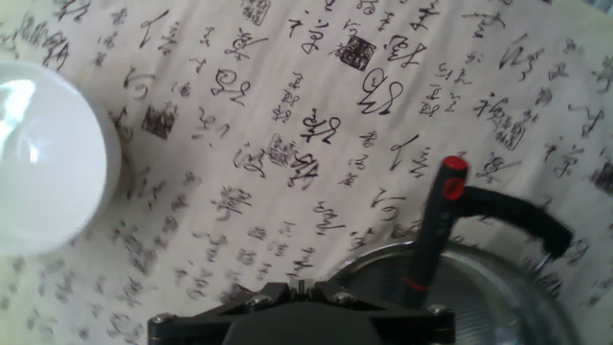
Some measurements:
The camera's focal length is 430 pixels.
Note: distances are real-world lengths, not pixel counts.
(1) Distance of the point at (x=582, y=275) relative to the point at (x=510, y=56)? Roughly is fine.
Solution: 10 in
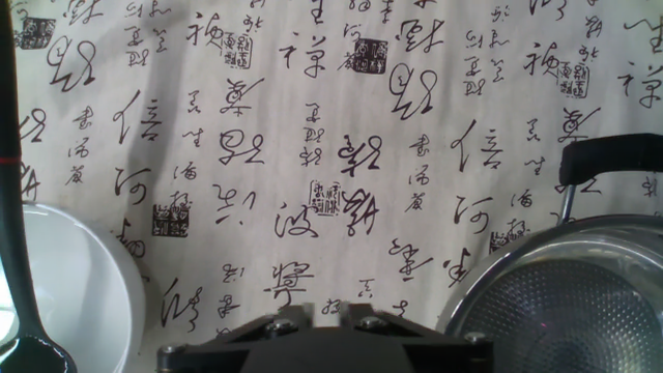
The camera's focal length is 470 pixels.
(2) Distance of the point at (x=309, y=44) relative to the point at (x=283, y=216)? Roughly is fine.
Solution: 6 in
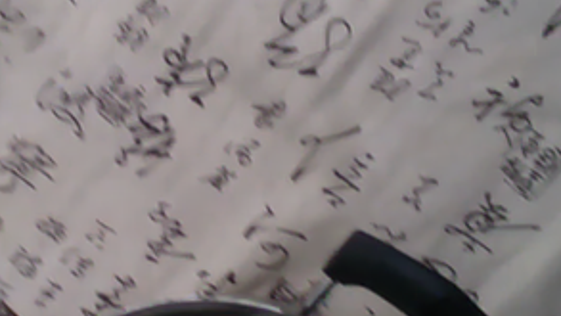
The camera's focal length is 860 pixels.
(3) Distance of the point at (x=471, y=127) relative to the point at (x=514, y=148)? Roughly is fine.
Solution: 1 in
